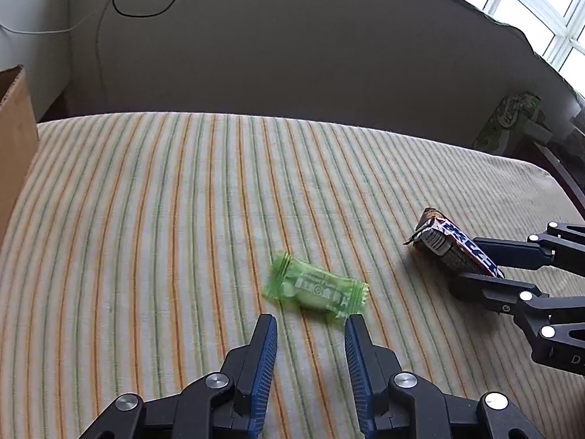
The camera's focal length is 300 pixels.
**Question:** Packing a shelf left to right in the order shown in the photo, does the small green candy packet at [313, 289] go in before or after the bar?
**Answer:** before

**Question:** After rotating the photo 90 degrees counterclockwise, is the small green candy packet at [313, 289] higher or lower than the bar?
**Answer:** lower

